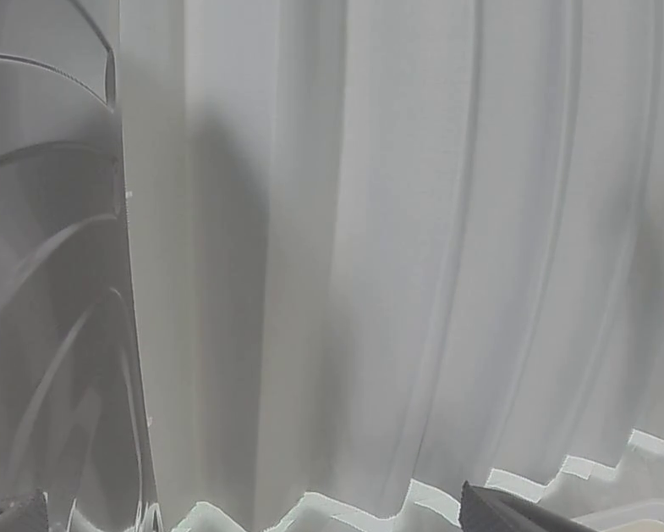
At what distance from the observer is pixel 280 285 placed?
55.9 cm

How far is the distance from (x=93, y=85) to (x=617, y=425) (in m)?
1.120

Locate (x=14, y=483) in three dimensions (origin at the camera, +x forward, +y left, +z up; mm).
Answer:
(119, 109, -78)

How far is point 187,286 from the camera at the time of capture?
58.6 cm

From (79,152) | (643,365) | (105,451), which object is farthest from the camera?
(643,365)

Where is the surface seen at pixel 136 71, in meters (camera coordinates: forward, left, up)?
(0.445, 0.215, 0.225)

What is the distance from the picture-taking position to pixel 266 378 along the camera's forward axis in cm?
58.2

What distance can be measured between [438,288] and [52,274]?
523 mm

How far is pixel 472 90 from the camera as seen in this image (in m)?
0.543

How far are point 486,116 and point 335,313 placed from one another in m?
0.372

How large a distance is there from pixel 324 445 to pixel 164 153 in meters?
0.543

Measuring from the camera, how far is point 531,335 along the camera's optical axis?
69.4cm

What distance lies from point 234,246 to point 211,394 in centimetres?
24.0

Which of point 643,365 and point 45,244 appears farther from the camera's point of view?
point 643,365

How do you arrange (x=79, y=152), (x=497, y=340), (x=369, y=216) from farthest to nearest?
(x=497, y=340) → (x=369, y=216) → (x=79, y=152)

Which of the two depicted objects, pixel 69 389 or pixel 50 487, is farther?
pixel 69 389

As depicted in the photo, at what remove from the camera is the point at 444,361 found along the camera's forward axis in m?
0.755

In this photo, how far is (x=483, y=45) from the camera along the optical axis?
61.3 centimetres

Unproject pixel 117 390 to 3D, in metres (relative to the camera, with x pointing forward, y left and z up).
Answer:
(0.289, 0.155, -0.093)

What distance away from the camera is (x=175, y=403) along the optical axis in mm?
599

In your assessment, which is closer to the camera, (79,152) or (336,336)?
(79,152)

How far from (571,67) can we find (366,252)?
0.400 metres

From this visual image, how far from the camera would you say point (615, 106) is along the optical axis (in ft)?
2.170
